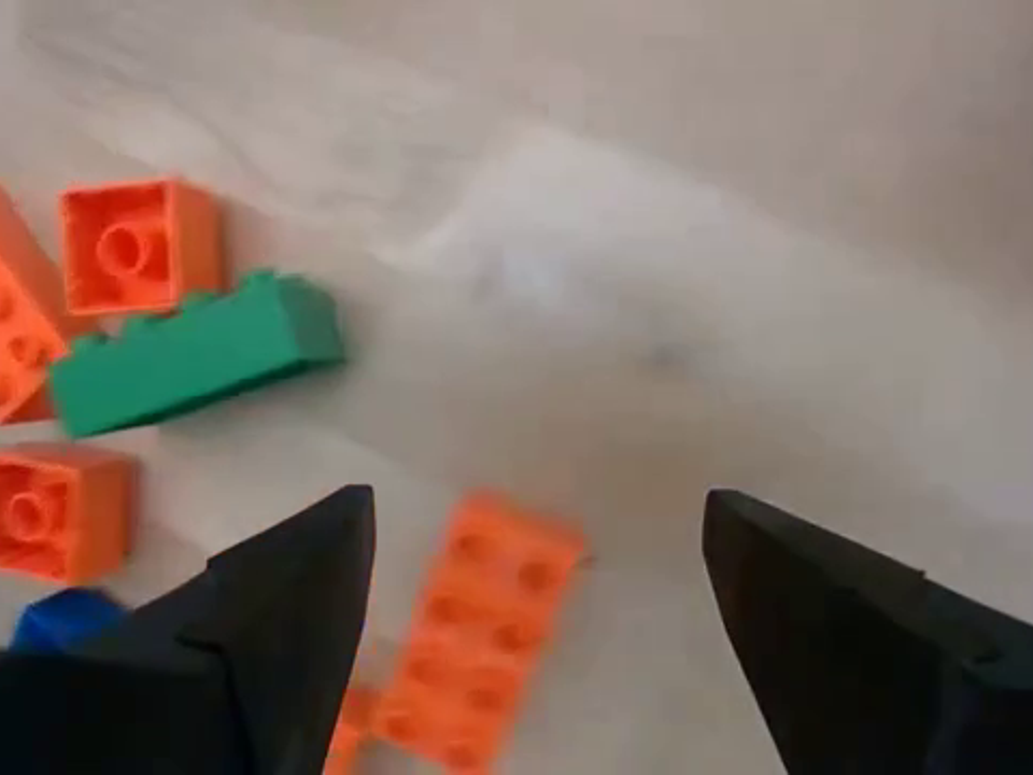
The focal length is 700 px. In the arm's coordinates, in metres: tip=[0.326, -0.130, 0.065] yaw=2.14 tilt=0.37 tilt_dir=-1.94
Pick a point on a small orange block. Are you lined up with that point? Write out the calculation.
Small orange block: pixel (52, 498)
Going straight down, the gripper lands at: (588, 446)
Error right in the image: about -0.136 m
Error up in the image: about -0.014 m
Image right, in the arm's axes = (cos(yaw), sin(yaw)) = (cos(2.14), sin(2.14)) = (-0.539, 0.842)
Image up, in the arm's axes = (-sin(yaw), cos(yaw)) = (-0.842, -0.539)
Move = error right * image right + error up * image up = -0.136 * (-0.539, 0.842) + (-0.014) * (-0.842, -0.539) = (0.085, -0.107) m
Target = tip + move = (0.326, -0.130) + (0.085, -0.107) = (0.411, -0.237) m
Length of the move = sqrt(0.085^2 + (-0.107)^2) = 0.137 m
Lined up (within 0.02 m)? 0.137 >= 0.02, so no
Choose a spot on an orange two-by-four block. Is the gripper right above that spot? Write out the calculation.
Orange two-by-four block: pixel (511, 552)
Going straight down, the gripper lands at: (588, 446)
Error right in the image: about -0.015 m
Error up in the image: about -0.022 m
Image right, in the arm's axes = (cos(yaw), sin(yaw)) = (cos(2.14), sin(2.14)) = (-0.539, 0.842)
Image up, in the arm's axes = (-sin(yaw), cos(yaw)) = (-0.842, -0.539)
Move = error right * image right + error up * image up = -0.015 * (-0.539, 0.842) + (-0.022) * (-0.842, -0.539) = (0.027, -0.001) m
Target = tip + move = (0.326, -0.130) + (0.027, -0.001) = (0.353, -0.131) m
Length of the move = sqrt(0.027^2 + (-0.001)^2) = 0.027 m
Lined up (within 0.02 m)? 0.027 >= 0.02, so no
